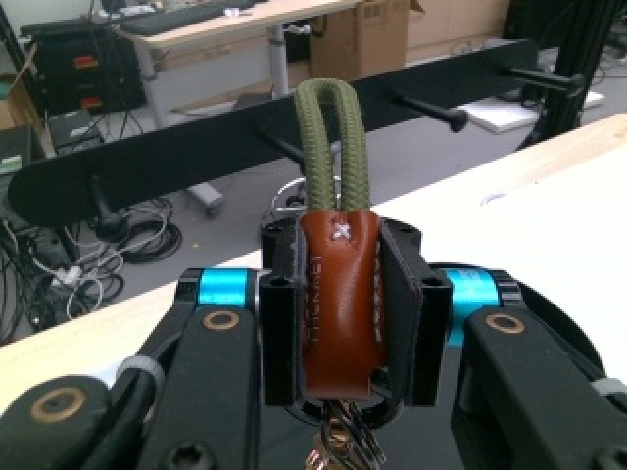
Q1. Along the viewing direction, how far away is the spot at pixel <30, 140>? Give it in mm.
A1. 1345 millimetres

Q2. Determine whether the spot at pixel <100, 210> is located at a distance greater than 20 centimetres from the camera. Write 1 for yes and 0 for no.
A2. 0

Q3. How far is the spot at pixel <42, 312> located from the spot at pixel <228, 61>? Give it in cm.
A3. 116.3 centimetres

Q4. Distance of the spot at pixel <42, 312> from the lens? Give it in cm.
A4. 123.8 centimetres

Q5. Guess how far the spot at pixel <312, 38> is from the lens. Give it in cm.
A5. 237.2 centimetres

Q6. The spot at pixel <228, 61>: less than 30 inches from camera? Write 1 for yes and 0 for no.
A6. 0

